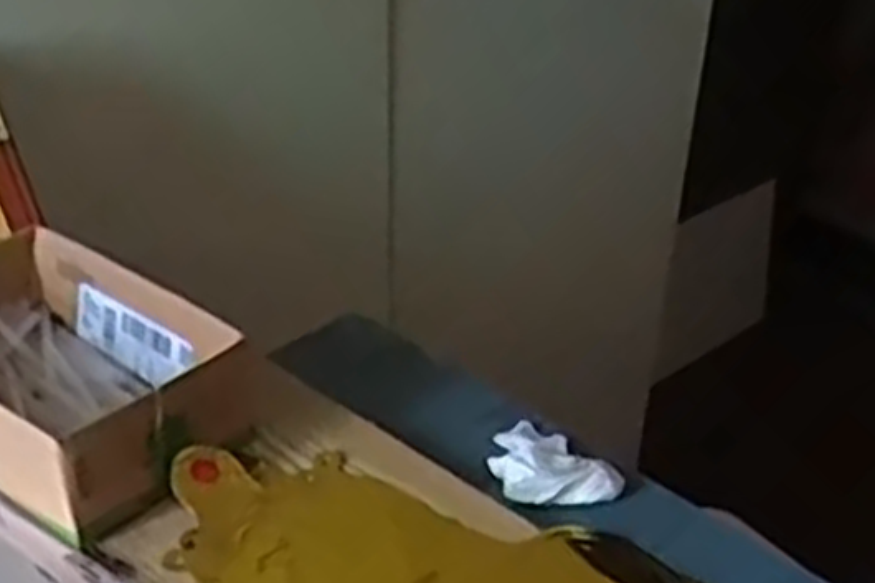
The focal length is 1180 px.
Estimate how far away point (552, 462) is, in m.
0.68
